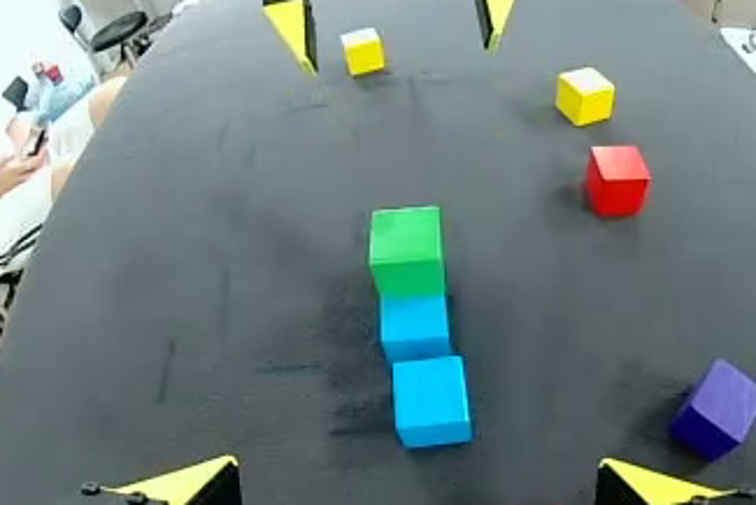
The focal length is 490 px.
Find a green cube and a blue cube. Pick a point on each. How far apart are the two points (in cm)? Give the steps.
Green cube: at (405, 254), depth ≈ 20.6 cm
Blue cube: at (431, 410), depth ≈ 19.5 cm
Gap in the image plane ≈ 6.5 cm
Depth gap = 20.6 - 19.5 = 1.1 cm
Straight-line distance = sqrt(gap in the image plane^2 + depth gap^2) = sqrt(6.5^2 + 1.1^2) = 6.6 cm
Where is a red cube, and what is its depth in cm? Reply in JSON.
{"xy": [617, 182], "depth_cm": 25.9}
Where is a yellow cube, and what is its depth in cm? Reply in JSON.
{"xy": [587, 96], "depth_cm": 30.8}
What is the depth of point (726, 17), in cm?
141.8
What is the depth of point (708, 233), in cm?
26.5
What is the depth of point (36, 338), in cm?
28.0
